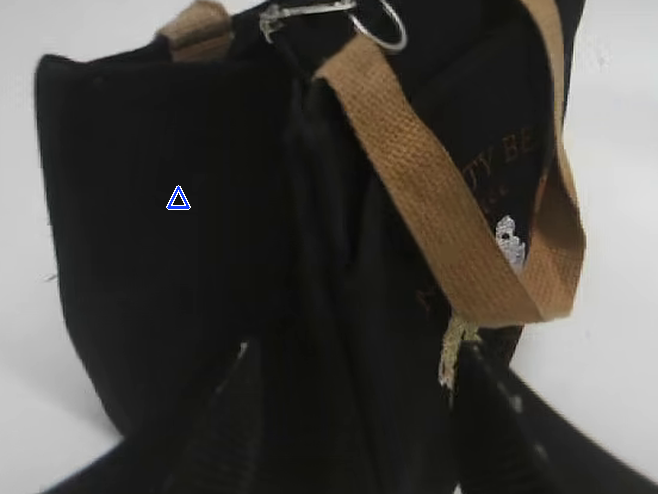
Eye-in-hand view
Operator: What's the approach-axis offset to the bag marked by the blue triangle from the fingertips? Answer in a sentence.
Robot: The bag marked by the blue triangle is 6.3 centimeters ahead.
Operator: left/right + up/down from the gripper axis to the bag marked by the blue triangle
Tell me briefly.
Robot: Move 5.2 centimeters left and 2.1 centimeters up.
